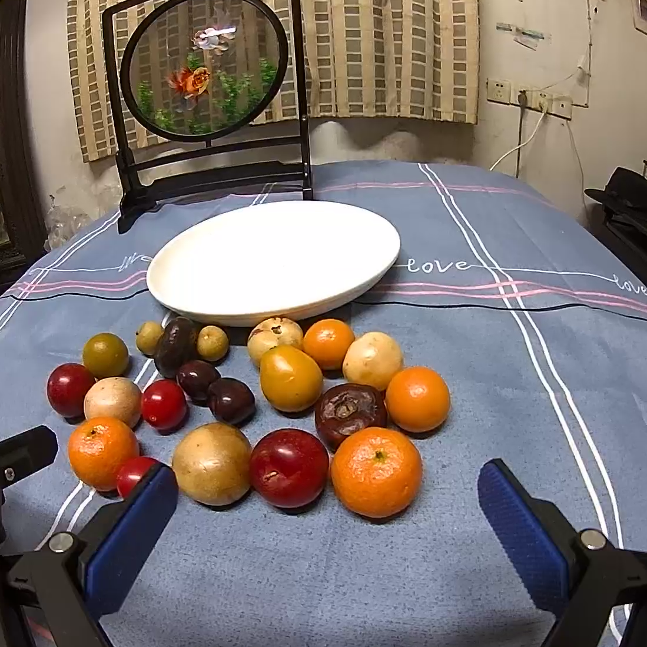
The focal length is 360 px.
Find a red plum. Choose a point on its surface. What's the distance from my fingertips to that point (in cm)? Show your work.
Where the fingertips would meet: at (332, 460), depth ≈ 12.9 cm
Red plum: at (288, 468), depth ≈ 16.2 cm
Ahead = object depth − fingertip depth = 16.2 − 12.9 = 3.3 cm
Right of the fingertips ≈ -2.0 cm
Down from the fingertips ≈ 1.3 cm
Straight-line distance = √(ahead² + right² + down²) = √(3.3² + (-2.0)² + 1.3²) = 4.1 cm
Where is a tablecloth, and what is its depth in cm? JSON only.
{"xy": [334, 595], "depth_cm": 13.8}
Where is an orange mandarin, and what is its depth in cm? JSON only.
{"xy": [377, 473], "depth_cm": 15.6}
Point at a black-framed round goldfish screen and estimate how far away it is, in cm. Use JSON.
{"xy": [208, 77], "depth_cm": 44.6}
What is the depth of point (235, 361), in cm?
26.6
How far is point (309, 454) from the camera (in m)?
0.166
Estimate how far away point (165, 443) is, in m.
0.210
